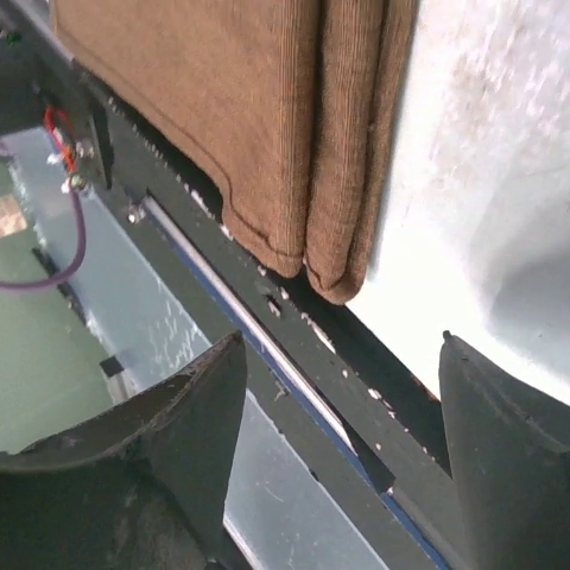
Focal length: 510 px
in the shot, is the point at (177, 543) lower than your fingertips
yes

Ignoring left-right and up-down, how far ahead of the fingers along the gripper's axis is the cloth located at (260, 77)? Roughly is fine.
3 in

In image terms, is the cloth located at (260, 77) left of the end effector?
yes

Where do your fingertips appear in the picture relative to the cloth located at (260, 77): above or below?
below

